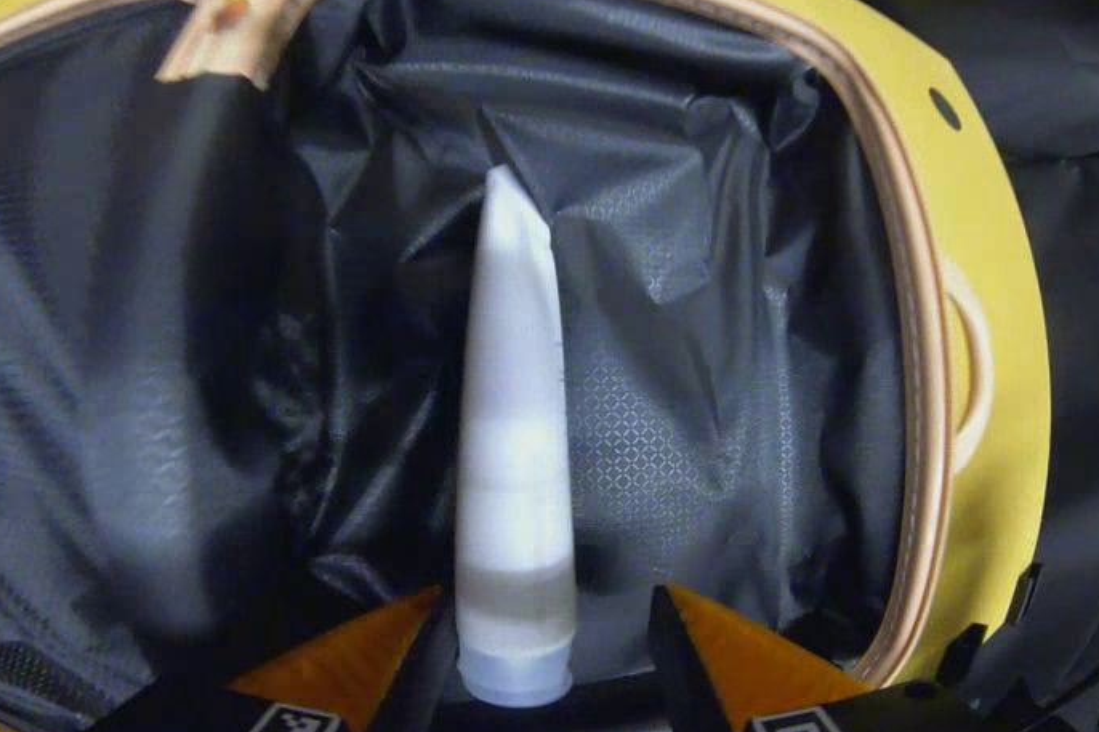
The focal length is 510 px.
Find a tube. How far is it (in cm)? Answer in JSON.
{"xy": [513, 444], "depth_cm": 13.0}
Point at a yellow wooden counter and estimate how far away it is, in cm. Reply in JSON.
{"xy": [995, 281], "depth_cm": 31.8}
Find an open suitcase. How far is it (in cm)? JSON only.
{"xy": [939, 332], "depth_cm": 14.6}
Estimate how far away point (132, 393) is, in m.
0.071
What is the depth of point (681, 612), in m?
0.118
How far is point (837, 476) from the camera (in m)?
0.189
